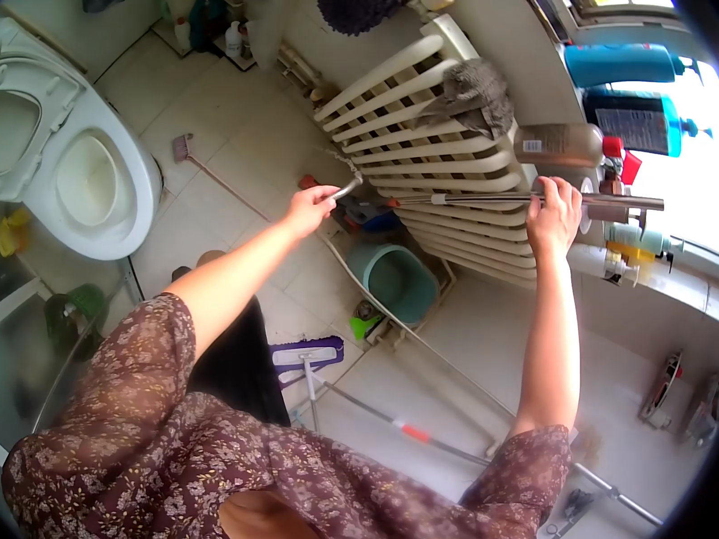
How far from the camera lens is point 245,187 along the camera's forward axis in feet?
3.093

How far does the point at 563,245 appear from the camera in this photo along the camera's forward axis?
0.980 ft

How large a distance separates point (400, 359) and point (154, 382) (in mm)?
1112

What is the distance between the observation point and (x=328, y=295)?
4.087ft

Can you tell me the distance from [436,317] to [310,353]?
2.202ft

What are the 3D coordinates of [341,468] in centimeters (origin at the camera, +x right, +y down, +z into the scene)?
(-1.2, 18.7, 21.0)

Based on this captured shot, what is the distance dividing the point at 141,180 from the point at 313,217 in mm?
493

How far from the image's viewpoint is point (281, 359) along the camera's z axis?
3.956ft

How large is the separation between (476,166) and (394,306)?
4.030 feet

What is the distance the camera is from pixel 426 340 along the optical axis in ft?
4.713

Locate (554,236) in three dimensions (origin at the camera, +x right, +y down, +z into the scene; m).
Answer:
(0.258, -0.038, 0.295)

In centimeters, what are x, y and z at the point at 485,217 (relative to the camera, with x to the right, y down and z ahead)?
(34.6, -13.7, 68.7)

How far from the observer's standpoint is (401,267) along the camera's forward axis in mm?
1275

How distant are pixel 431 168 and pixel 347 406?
91.2cm

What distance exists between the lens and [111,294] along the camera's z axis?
672mm

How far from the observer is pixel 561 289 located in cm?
26.4

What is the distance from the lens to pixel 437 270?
1409 mm

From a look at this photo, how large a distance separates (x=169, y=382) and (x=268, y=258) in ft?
0.632
